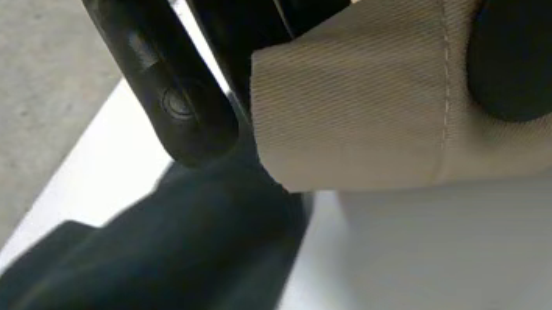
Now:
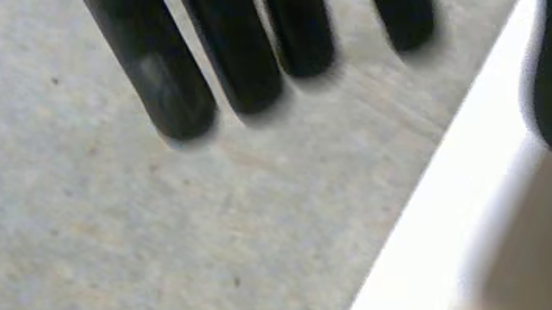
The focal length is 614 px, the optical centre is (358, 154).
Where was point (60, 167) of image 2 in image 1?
out of view
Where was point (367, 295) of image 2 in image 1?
[77, 153]
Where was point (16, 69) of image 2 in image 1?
out of view
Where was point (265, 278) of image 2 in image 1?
out of view
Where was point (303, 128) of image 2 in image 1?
out of view
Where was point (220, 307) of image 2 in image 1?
out of view
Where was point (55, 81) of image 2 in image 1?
out of view
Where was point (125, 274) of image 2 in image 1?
out of view
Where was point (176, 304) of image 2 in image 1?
out of view
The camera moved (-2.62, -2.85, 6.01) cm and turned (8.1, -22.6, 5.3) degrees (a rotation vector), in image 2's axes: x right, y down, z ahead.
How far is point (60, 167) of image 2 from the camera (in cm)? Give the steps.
Same point in image 1: out of view, so can't triangulate
Depth by eye ~ 50.7 cm
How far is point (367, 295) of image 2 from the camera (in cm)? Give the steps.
Same point in image 1: (77, 153)
Lens distortion: small
With the camera's turn undone = (77, 153) rotated by (-8.1, 22.6, -5.3) degrees = (340, 251)
Disparity in y = 251 - 295 = -44 px
Pixels from centre = 251 - 154 = 97 px
Depth = (focal length * move down - pixels from centre * move ahead) / disparity = (614 * (-2.85) - 97 * 6.01) / (-44) = (-1749.9 - 582.97) / (-44) = -2332.87 / (-44) = 53.0 cm
